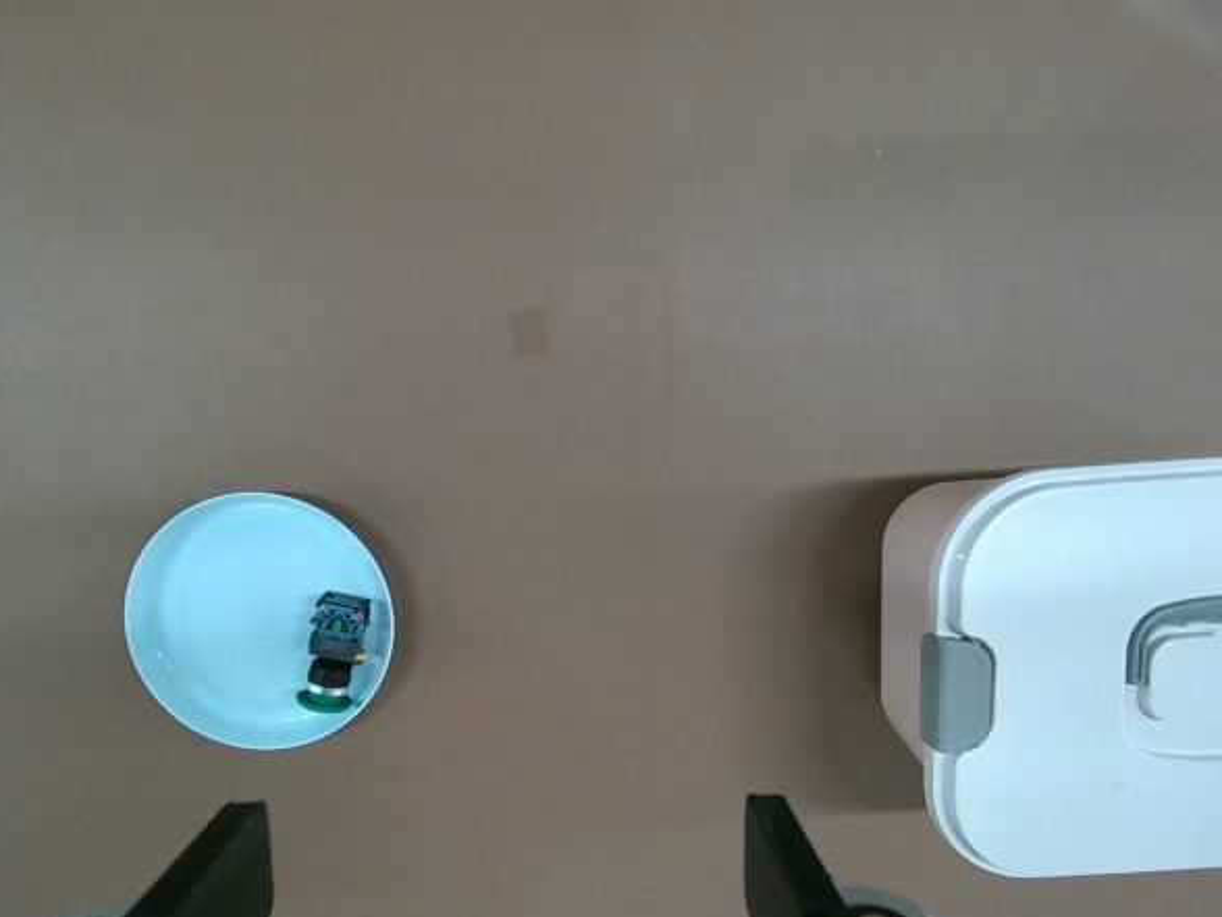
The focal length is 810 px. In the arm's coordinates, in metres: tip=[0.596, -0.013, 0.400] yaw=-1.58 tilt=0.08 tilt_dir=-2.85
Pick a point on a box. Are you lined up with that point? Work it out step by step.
Box: pixel (1079, 664)
Where the gripper would land: (535, 501)
Gap right in the picture ≈ 0.293 m
Gap up in the picture ≈ -0.071 m
Picture right, in the arm's axes = (cos(yaw), sin(yaw)) = (cos(-1.58), sin(-1.58)) = (-0.009, -1.000)
Picture up, in the arm's axes = (-sin(yaw), cos(yaw)) = (1.000, -0.009)
Move = gap right · picture right + gap up · picture up = 0.293 · (-0.009, -1.000) + (-0.071) · (1.000, -0.009) = (-0.074, -0.292) m
New position = tip + move = (0.596, -0.013) + (-0.074, -0.292) = (0.522, -0.305) m
Length of the move = √((-0.074)² + (-0.292)²) = 0.301 m
Lined up (within 0.02 m)? 0.301 ≥ 0.02, so no
